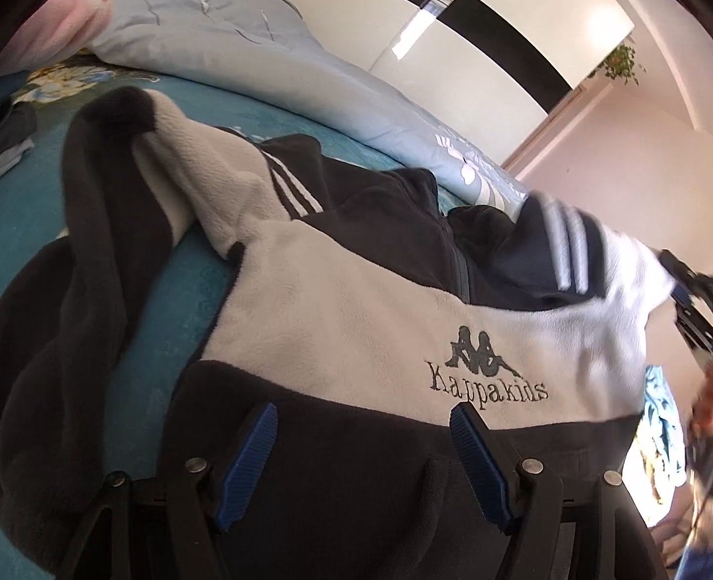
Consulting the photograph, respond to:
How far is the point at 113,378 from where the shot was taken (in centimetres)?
9.5

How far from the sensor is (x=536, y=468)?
0.061 metres

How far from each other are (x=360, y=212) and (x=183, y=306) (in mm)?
165

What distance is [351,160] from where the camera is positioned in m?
0.397

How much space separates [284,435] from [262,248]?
104mm

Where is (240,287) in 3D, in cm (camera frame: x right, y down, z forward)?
(-5.9, -0.2, 14.6)

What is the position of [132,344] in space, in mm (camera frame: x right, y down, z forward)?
(-105, 22, 110)

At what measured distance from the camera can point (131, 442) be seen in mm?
85

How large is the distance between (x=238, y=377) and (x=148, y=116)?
14.1 centimetres

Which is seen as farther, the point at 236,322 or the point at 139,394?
the point at 236,322

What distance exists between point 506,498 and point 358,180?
0.283 m

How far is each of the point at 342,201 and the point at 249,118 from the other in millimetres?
227

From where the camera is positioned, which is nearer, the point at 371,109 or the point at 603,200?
the point at 371,109

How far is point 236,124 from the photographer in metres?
0.317

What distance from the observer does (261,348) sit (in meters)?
0.130

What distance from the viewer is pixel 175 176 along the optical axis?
0.139 meters

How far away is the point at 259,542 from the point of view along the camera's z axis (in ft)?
0.262

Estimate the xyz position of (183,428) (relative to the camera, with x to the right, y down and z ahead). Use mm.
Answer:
(-67, 51, 92)

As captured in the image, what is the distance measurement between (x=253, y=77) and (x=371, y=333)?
1.483ft

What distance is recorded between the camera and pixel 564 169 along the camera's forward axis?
2.454 meters

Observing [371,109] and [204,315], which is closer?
[204,315]

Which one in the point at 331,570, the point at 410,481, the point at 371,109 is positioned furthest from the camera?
the point at 371,109

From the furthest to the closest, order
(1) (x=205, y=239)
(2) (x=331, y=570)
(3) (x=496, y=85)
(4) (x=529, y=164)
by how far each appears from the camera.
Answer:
1. (4) (x=529, y=164)
2. (3) (x=496, y=85)
3. (1) (x=205, y=239)
4. (2) (x=331, y=570)
